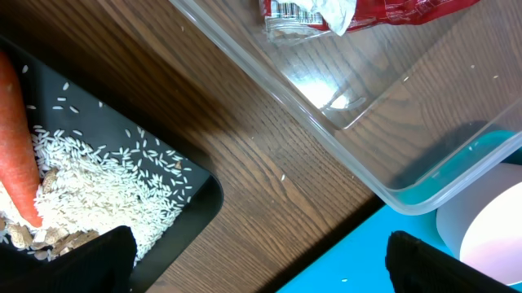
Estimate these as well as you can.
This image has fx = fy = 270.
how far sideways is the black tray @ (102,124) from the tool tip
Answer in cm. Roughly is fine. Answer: 11 centimetres left, roughly.
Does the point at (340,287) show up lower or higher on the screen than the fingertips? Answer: In the picture, the point at (340,287) appears lower than the fingertips.
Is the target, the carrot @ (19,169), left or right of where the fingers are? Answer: My answer: left.
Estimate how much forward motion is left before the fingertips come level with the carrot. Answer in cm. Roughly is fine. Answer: The carrot: 8 centimetres.
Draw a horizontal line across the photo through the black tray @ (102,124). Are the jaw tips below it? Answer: Yes.
